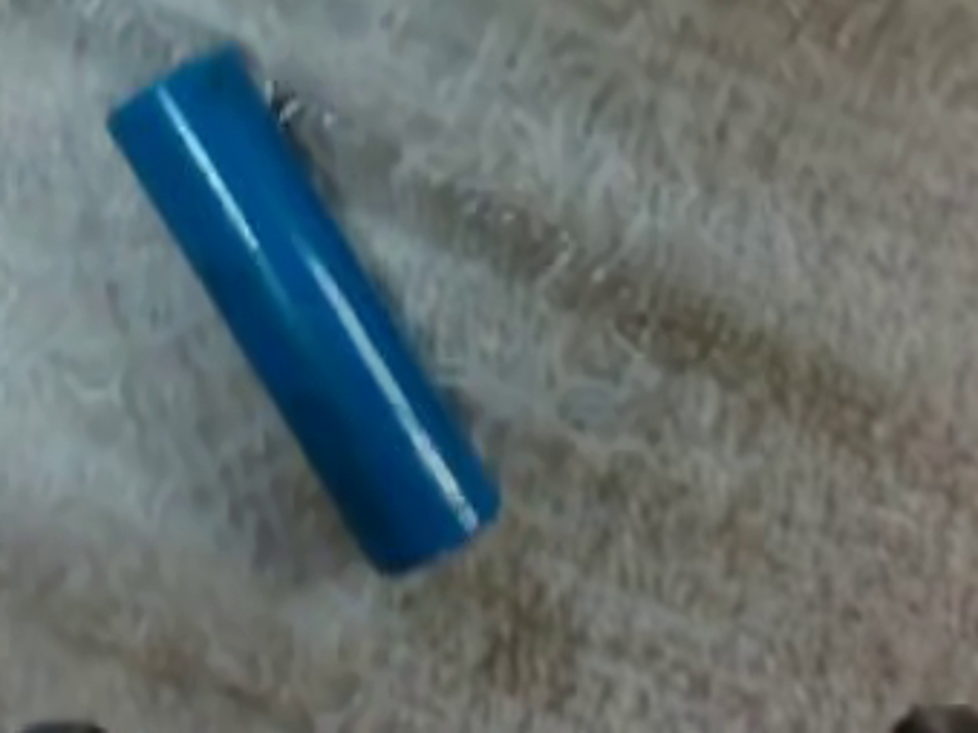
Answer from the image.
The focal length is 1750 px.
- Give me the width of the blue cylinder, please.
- approx. 1.7cm
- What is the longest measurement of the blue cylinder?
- approx. 6.4cm
